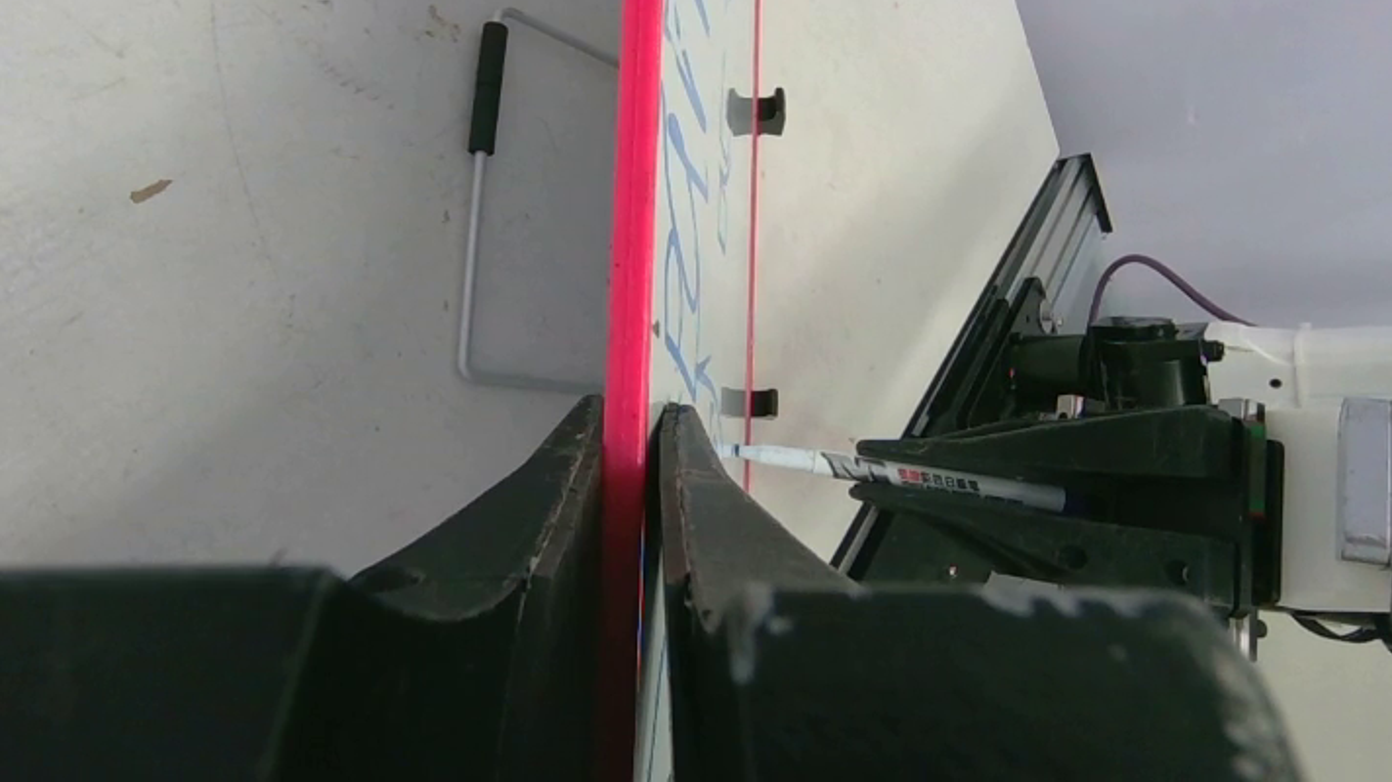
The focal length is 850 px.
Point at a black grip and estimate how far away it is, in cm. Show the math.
Location: (493, 40)
Endpoints: (481, 150), (495, 22)
Apparent span = √((495 − 481)² + (150 − 22)²) = 129 px
Real span ≈ 5.3 cm
Depth = focal length × real span / apparent span = 850 × 5.3 / 129 = 34.9 cm
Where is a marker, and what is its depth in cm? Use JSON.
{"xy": [849, 468], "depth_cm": 32.2}
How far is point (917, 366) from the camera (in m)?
0.58
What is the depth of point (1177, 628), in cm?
3.4
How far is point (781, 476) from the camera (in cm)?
46.3
